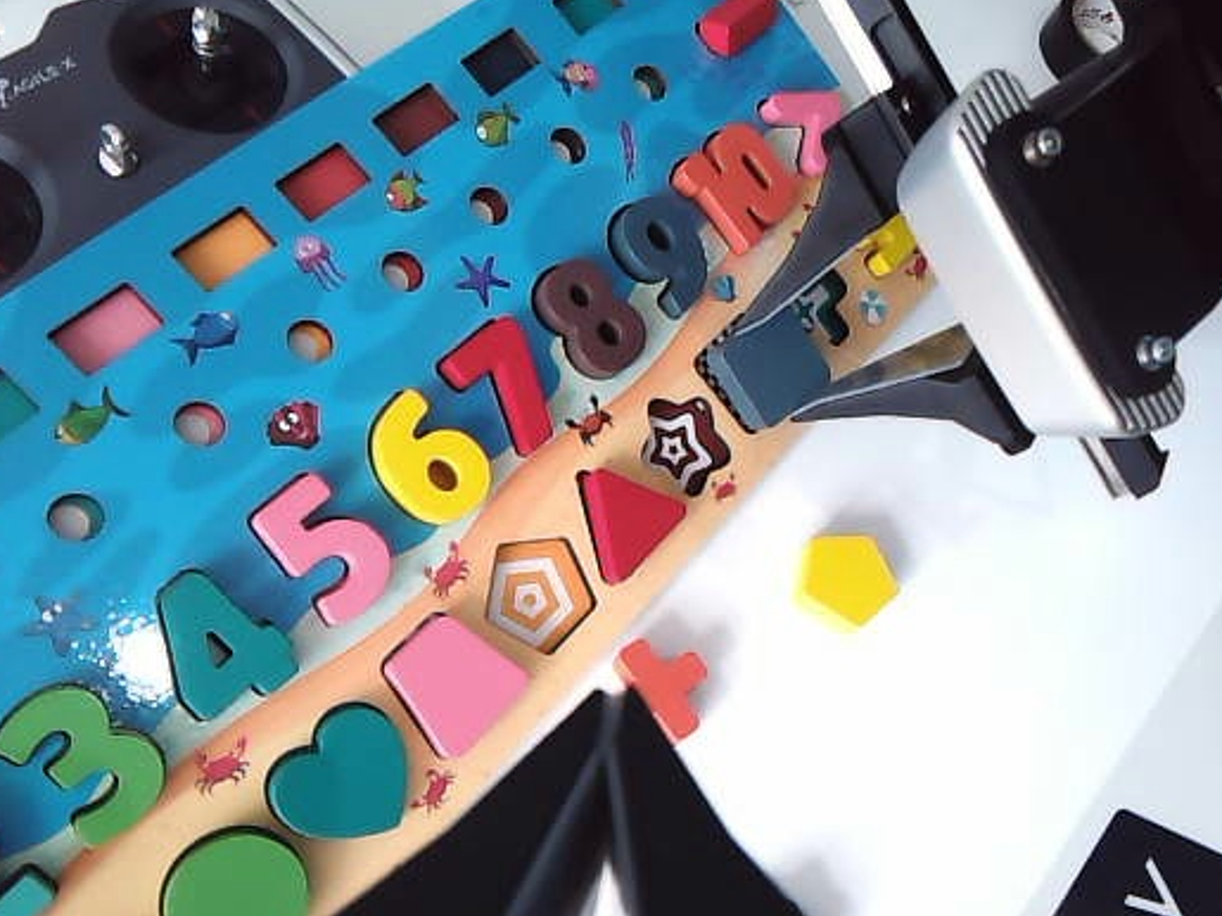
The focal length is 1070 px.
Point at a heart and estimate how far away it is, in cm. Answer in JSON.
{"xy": [340, 772], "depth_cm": 28.8}
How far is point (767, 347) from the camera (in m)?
0.35
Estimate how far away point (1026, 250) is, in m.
0.20
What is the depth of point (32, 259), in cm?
29.1
